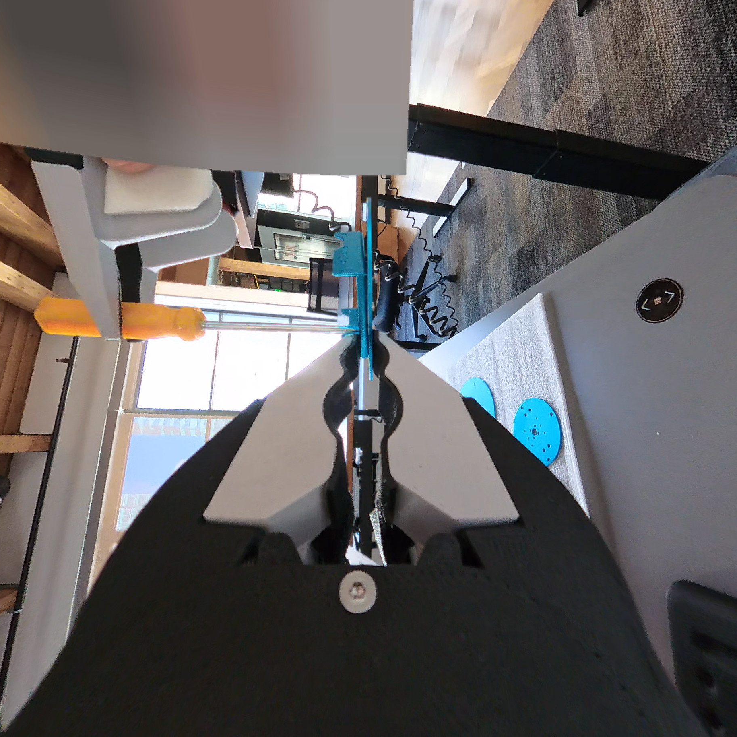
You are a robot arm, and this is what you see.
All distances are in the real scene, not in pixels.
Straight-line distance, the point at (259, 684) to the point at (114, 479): 4.1 meters.
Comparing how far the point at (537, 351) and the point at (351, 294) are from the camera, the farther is the point at (351, 294).
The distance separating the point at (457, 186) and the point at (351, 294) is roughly 1.2 meters.
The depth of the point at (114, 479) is 3.2 meters.
